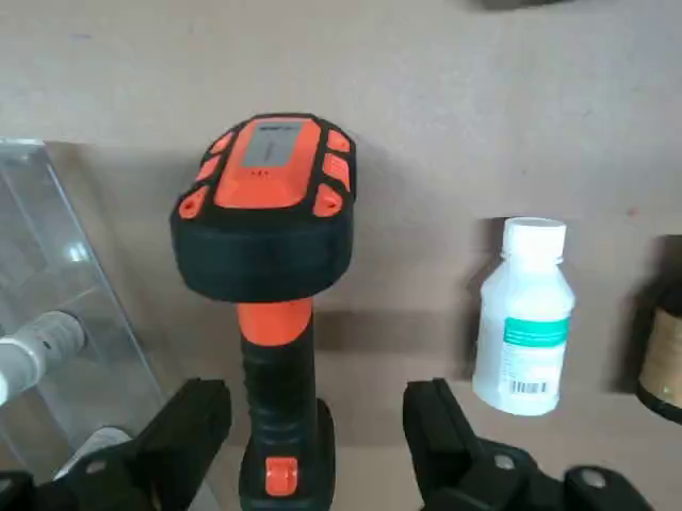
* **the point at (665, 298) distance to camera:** 22.7 centimeters.
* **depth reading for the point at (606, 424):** 26.7 centimeters.
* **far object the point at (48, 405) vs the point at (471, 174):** The point at (48, 405).
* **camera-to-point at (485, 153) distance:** 21.9 centimeters.
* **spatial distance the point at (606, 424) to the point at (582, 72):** 21.7 centimeters.
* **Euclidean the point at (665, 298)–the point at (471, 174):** 12.9 centimeters.
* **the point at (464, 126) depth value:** 21.6 centimeters.
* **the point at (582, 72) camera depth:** 20.8 centimeters.
